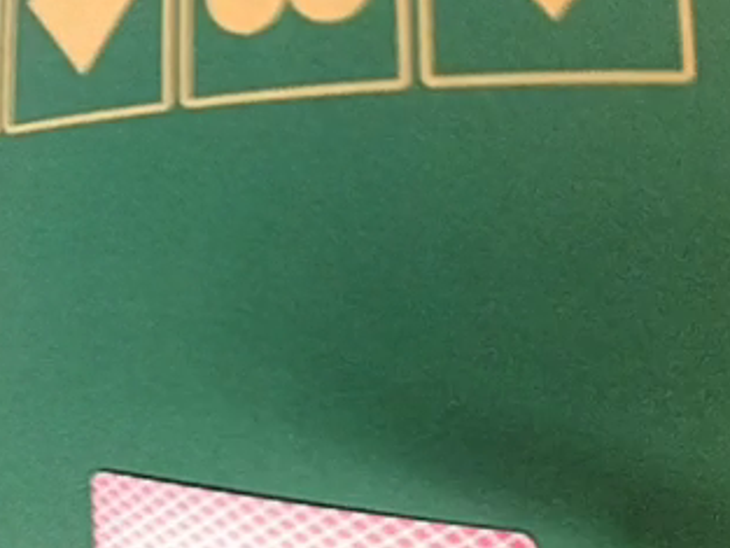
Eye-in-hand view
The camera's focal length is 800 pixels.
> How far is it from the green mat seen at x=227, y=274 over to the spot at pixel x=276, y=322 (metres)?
0.013 metres
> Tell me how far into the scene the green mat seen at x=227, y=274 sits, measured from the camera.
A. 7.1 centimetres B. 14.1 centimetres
B.
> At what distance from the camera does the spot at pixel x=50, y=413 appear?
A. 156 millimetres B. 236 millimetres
A.
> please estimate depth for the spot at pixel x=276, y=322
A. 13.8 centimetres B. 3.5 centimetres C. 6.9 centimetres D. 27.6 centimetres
A.
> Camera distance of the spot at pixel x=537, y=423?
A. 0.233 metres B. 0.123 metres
B.
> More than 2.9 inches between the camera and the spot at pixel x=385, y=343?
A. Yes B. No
A.
